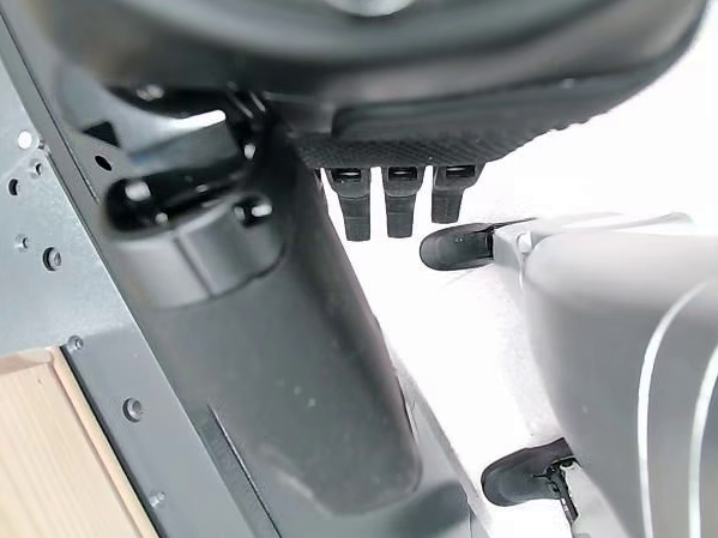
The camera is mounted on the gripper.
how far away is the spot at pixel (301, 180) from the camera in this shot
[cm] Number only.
6.3

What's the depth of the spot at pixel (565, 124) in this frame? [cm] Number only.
6.5

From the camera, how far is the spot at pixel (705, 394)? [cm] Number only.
14.0

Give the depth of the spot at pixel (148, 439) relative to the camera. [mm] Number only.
193

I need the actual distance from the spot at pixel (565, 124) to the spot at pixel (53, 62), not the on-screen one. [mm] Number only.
339

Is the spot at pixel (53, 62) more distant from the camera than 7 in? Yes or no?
Yes.

